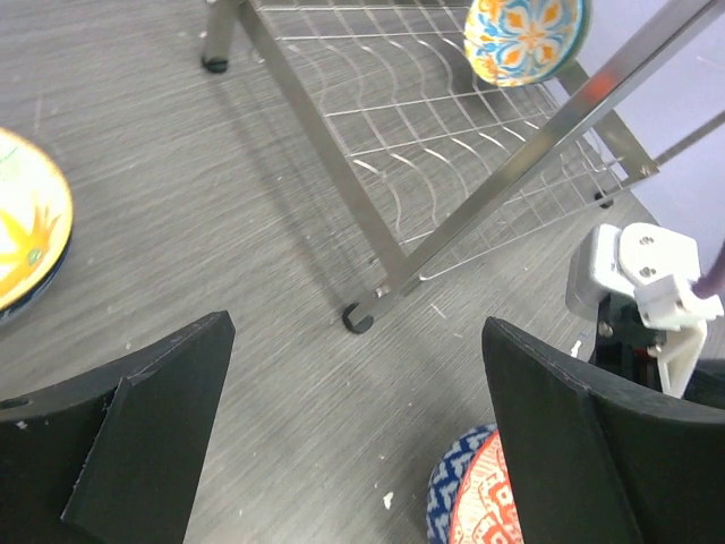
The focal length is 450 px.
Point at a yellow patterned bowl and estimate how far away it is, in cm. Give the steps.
Pixel: (519, 40)
Edge pixels: (465, 43), (582, 43)
Size in pixels = 582 − 465 = 117 px
Actual size ≈ 12.0 cm
Depth = focal length × actual size / size in pixels = 450 × 12.0 / 117 = 46.2 cm
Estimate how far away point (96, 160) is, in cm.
31.6
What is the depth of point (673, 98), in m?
0.557
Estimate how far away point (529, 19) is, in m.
0.468
